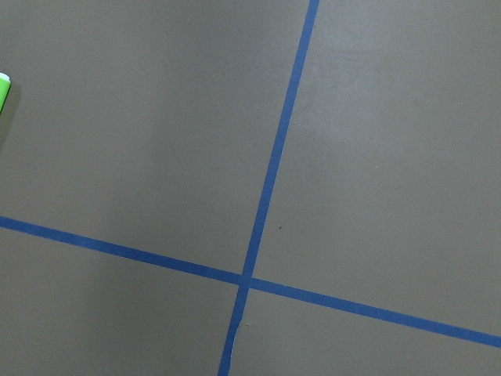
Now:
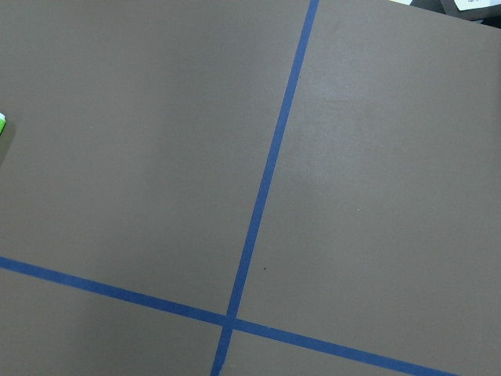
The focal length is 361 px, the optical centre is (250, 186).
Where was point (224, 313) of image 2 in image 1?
[239, 273]
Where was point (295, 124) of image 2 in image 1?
[310, 77]
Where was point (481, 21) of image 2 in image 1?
out of view
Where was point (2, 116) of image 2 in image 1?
[7, 77]
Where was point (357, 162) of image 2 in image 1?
[375, 117]
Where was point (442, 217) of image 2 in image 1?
[465, 173]
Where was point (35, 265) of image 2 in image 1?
[50, 228]
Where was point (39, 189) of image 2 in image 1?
[49, 152]
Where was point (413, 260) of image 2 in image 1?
[433, 217]
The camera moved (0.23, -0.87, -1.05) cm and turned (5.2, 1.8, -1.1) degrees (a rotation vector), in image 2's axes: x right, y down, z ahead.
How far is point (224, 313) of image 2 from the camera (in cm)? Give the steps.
Same point in image 1: (239, 273)
Lens distortion: small
Corrected for the turn = (239, 273) rotated by (-5.2, -1.8, 1.1) degrees = (225, 308)
Shift in y = 308 - 313 = -5 px, too small to triangulate
Depth by eye ≈ 34.9 cm
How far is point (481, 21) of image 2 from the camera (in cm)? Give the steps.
Same point in image 1: out of view, so can't triangulate
Depth by eye ≈ 47.1 cm
